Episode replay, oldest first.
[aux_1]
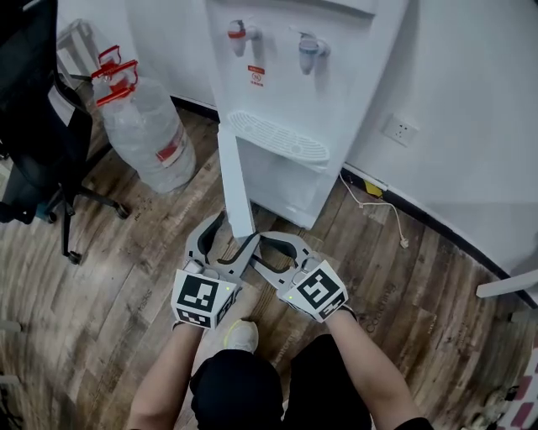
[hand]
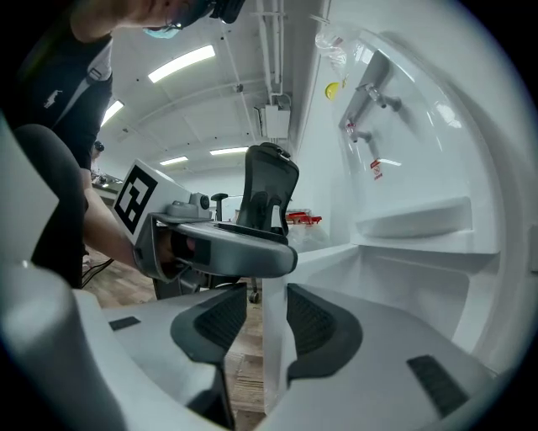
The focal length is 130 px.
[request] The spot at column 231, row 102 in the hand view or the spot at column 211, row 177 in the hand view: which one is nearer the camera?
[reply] The spot at column 231, row 102 in the hand view
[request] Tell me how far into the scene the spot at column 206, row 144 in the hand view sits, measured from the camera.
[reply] Roughly 3.7 m
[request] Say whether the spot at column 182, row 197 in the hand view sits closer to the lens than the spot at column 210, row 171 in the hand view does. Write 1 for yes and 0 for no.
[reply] 1
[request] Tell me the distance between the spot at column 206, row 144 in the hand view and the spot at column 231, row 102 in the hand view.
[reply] Roughly 1.9 m
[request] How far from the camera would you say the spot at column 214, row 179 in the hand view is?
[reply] Roughly 4.7 m
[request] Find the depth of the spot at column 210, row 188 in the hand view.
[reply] Roughly 4.7 m
